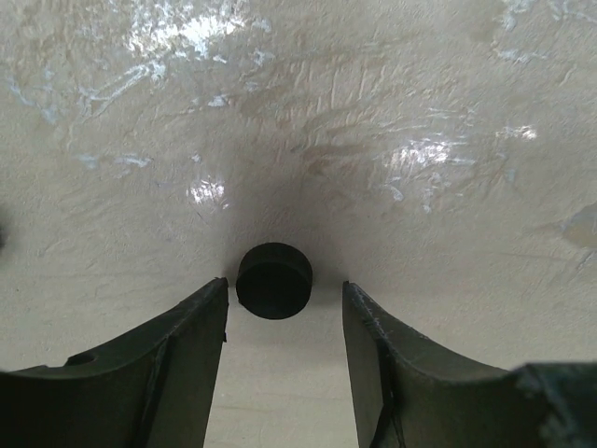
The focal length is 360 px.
Figure out whether the spot at pixel 583,290 or the spot at pixel 333,409 is nearer the camera.
1) the spot at pixel 333,409
2) the spot at pixel 583,290
Answer: 2
ok so the spot at pixel 59,96 and the spot at pixel 387,277, which one is further away from the camera in this shot
1) the spot at pixel 59,96
2) the spot at pixel 387,277
Answer: 2
Please tell me the depth of the spot at pixel 528,360 as seen from the camera.
1) 16.9 centimetres
2) 32.4 centimetres
Answer: 1
Please tell me the depth of the spot at pixel 473,265 as seen from the camera.
1) 14.6 centimetres
2) 10.3 centimetres
Answer: 1
Is the spot at pixel 558,183 less than 9 centimetres from the camera?
1) Yes
2) No
Answer: 2
What's the spatial distance between the spot at pixel 583,290 and the spot at pixel 333,409?
1) 6.0 centimetres
2) 1.3 centimetres
3) 2.8 centimetres
4) 12.9 centimetres
Answer: 4
Distance, the spot at pixel 59,96 to the spot at pixel 387,277?
1) 13.7 centimetres
2) 7.7 centimetres
Answer: 1
